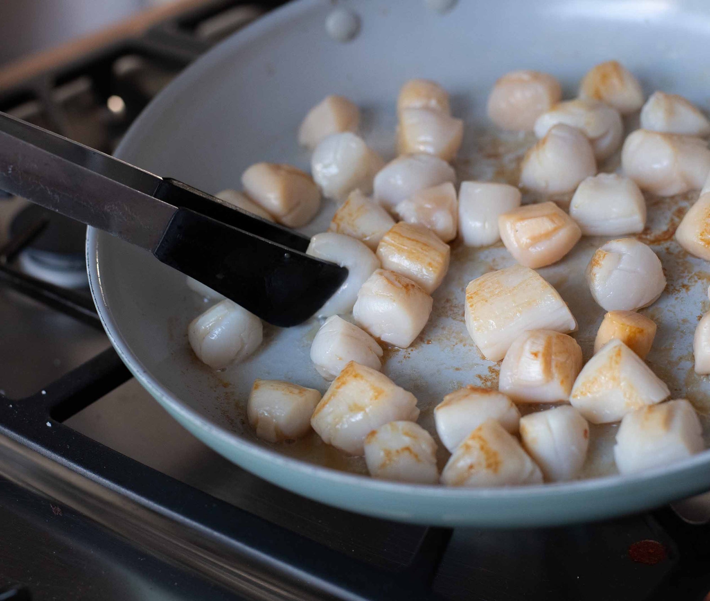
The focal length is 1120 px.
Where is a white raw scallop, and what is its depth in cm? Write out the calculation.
Location: (512, 309)
Edges: (465, 316), (563, 300)
Size in the image = √((563 − 465)² + (316 − 300)²) = 99 px
True size ≈ 3.5 cm
Depth = focal length × true size ÷ size in the image = 1120 × 3.5 ÷ 99 = 39.6 cm
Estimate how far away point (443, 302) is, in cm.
42.4
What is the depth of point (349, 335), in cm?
39.8
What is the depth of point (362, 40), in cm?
53.6
